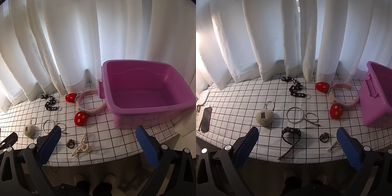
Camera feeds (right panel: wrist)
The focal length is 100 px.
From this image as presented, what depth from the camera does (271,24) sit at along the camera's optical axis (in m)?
0.305

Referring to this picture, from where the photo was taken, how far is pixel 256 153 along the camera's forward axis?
304mm

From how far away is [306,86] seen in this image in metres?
0.470

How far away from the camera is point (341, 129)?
0.319 feet

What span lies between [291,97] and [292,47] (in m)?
0.218

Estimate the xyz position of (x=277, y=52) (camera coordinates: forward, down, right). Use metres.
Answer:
(0.434, -0.223, -0.080)

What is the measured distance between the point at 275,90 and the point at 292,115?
0.160m

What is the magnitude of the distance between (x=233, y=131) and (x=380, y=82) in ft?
2.435

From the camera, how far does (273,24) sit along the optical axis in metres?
0.309

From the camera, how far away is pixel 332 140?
1.041ft

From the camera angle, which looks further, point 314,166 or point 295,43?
point 314,166

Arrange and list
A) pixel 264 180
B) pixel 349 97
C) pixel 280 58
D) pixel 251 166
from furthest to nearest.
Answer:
pixel 251 166 → pixel 264 180 → pixel 280 58 → pixel 349 97

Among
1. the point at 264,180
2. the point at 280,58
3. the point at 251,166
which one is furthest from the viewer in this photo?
the point at 251,166

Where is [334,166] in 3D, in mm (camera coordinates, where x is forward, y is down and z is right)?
(816, 753, 437)

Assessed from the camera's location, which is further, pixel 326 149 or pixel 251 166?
pixel 251 166

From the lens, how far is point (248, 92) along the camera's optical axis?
0.479 m

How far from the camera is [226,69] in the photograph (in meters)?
0.506

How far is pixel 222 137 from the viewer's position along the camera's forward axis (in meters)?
0.339

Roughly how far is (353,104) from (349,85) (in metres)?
0.113

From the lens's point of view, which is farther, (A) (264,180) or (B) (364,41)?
(A) (264,180)

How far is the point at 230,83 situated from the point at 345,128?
2.258 feet

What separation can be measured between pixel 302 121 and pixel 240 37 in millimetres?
454

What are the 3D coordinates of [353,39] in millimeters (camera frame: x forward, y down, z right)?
(302, -251, 247)
